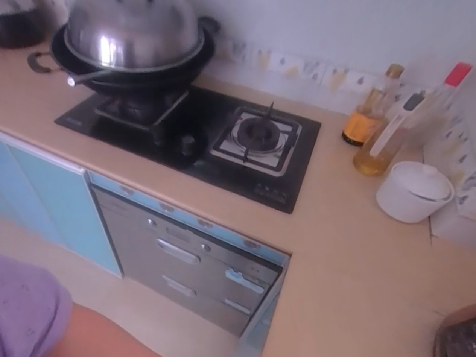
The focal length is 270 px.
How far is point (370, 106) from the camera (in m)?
0.700
